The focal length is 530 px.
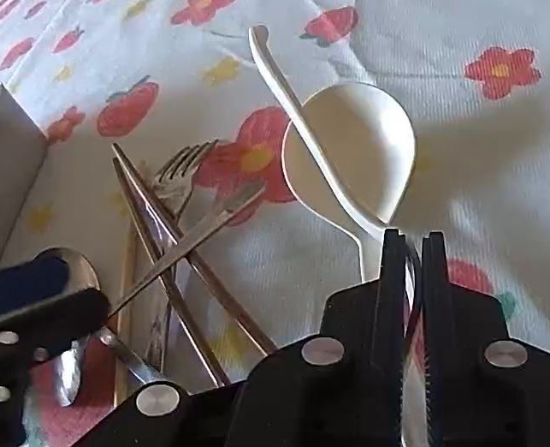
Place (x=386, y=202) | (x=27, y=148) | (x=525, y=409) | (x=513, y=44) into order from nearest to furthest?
1. (x=525, y=409)
2. (x=386, y=202)
3. (x=513, y=44)
4. (x=27, y=148)

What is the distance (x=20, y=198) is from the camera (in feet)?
1.058

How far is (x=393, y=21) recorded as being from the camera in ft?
0.885

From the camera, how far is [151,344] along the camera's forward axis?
0.220 meters

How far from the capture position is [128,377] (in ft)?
0.704

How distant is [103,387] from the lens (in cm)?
21.9

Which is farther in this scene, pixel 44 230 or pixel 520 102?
pixel 44 230

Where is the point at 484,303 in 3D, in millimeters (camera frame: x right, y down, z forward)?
(39, 16, 95)

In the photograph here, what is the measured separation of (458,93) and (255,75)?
4.72 inches

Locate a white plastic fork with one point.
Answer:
[314,133]

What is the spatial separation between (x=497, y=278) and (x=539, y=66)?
10.9 centimetres

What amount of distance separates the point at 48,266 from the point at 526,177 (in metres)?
0.200

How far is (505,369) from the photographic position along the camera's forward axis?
0.074 meters

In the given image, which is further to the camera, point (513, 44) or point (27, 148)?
point (27, 148)

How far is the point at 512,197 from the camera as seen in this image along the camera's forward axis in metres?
0.184

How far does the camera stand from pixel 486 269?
0.571 ft

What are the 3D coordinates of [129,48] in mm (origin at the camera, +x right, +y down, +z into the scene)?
(-117, -127, 382)

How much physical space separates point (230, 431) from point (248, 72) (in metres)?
0.255
